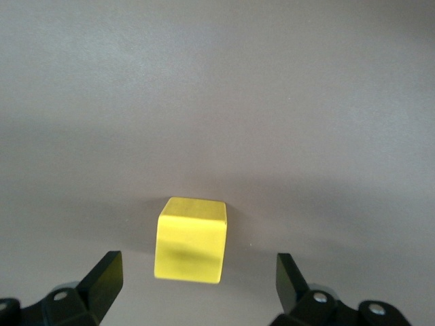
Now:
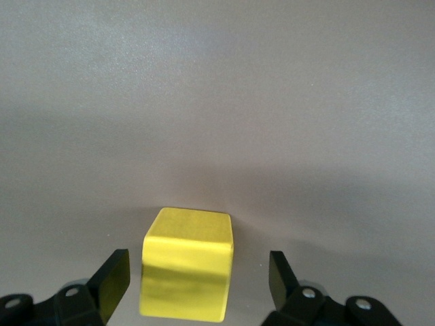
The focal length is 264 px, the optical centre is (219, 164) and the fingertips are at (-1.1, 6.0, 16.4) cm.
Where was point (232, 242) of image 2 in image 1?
[225, 220]
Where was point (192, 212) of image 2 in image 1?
[195, 200]
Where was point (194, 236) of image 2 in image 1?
[196, 215]
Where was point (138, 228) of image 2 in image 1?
[151, 214]
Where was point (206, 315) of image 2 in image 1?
[206, 277]
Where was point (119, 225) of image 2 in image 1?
[136, 212]
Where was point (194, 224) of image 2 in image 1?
[196, 208]
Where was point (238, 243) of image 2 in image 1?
[232, 226]
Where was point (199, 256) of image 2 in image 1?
[200, 230]
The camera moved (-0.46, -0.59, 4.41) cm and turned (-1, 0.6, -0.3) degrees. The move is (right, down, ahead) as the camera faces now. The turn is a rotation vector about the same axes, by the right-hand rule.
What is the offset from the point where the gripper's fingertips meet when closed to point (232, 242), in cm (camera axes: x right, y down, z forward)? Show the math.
Same point in image 1: (225, 220)
Lens distortion: small
With the camera's turn undone = (225, 220) rotated by (1, -0.6, 0.3) degrees = (222, 215)
Parallax in y = 215 - 242 = -27 px
Pixels from centre = 215 - 164 = 51 px
Depth = (focal length · move down - pixels from centre · move ahead) / parallax = (264 · (-0.59) - 51 · 4.41) / (-27) = (-155.76 - 224.91) / (-27) = -380.67 / (-27) = 14.1 cm
Right of the camera = (x - centre x) · depth / focal length = (232 - 219) · 14.1 / 264 = 0.7 cm
Down from the camera = (y - centre y) · depth / focal length = (242 - 164) · 14.1 / 264 = 4.2 cm
Offset = (right, down, depth) - fingertips = (0.7, 4.2, 14.1) - (-1.1, 6.0, 16.4) = (1.8, -1.8, -2.3) cm
If I closed now, would that point be between the fingertips? no
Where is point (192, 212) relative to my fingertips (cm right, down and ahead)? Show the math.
Same point in image 1: (195, 200)
Lens distortion: small
With the camera's turn undone = (195, 200) rotated by (1, -0.6, 0.3) degrees = (192, 195)
Parallax in y = 195 - 212 = -17 px
Pixels from centre = 195 - 164 = 31 px
Depth = (focal length · move down - pixels from centre · move ahead) / parallax = (264 · (-0.59) - 31 · 4.41) / (-17) = (-155.76 - 136.71) / (-17) = -292.47 / (-17) = 17.2 cm
Right of the camera = (x - centre x) · depth / focal length = (192 - 219) · 17.2 / 264 = -1.8 cm
Down from the camera = (y - centre y) · depth / focal length = (212 - 164) · 17.2 / 264 = 3.1 cm
Offset = (right, down, depth) - fingertips = (-1.8, 3.1, 17.2) - (-1.1, 6.0, 16.4) = (-0.7, -2.9, 0.8) cm
If I closed now, would that point be between the fingertips? no
